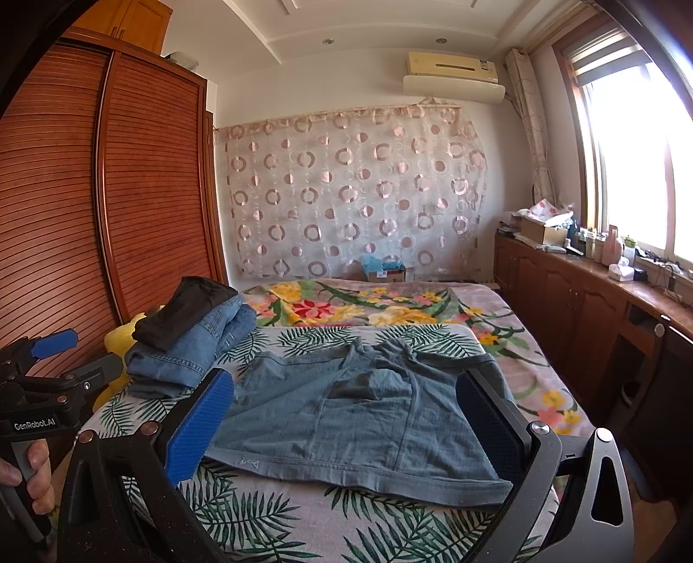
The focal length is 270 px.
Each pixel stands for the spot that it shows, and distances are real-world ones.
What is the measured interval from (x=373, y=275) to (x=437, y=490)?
6.201ft

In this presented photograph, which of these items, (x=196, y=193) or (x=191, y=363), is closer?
(x=191, y=363)

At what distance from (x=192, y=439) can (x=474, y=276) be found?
226.4 cm

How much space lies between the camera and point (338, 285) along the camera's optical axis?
1.52m

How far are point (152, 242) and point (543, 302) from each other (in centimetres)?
206.0

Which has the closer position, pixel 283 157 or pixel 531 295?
pixel 531 295

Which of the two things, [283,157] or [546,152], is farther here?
[283,157]

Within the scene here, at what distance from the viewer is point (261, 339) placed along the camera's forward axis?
0.42 meters

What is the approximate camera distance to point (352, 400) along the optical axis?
265 millimetres

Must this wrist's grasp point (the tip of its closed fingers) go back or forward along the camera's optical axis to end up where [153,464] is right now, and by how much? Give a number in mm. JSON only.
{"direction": "back", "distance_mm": 82}

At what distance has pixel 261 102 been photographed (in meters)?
1.86

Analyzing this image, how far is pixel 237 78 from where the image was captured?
5.896 ft

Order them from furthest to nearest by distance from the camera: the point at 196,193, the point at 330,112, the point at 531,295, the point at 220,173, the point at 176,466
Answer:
the point at 220,173, the point at 330,112, the point at 531,295, the point at 196,193, the point at 176,466

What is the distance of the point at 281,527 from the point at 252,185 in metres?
2.40

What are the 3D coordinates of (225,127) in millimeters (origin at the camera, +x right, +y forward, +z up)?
(-1082, 1955, 1576)

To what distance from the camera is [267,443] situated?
20.9cm

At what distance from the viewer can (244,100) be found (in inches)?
73.51

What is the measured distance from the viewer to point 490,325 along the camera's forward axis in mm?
951

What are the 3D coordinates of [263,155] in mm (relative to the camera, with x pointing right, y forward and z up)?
(-680, 2012, 1230)

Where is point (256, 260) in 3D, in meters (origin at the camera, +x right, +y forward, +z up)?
(-0.784, 2.332, 0.351)

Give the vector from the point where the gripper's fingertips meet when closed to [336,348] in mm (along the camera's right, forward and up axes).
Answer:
(-11, 247, -33)

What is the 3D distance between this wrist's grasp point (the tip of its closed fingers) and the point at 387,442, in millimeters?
121

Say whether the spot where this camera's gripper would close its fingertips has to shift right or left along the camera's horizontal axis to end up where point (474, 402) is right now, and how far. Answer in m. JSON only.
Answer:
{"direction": "right", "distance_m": 0.050}

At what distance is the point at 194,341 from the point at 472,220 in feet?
6.95

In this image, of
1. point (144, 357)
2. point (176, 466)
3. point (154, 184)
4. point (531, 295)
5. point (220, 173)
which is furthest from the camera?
point (220, 173)

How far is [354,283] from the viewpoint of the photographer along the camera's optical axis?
1544 millimetres

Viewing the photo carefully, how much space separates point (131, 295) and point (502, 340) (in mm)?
1418
